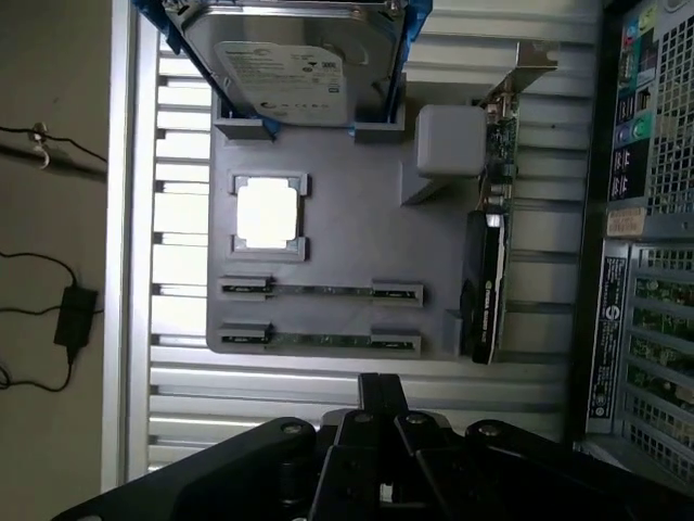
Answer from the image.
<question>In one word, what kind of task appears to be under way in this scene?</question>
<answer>Assembly</answer>
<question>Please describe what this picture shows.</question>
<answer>A black gripper is positioned over a grey holder containing computer components, including a hard drive, a processor chip and memory sticks, on a ridged metallic surface, with computer equipment at the right and cables at the left.</answer>
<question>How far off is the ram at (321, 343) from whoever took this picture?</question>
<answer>0.325 m</answer>
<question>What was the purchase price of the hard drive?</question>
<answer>The photo cannot show that.</answer>
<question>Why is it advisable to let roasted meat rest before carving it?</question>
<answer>Resting allows the juices to redistribute, so that the meat stays moist when it is carved.</answer>
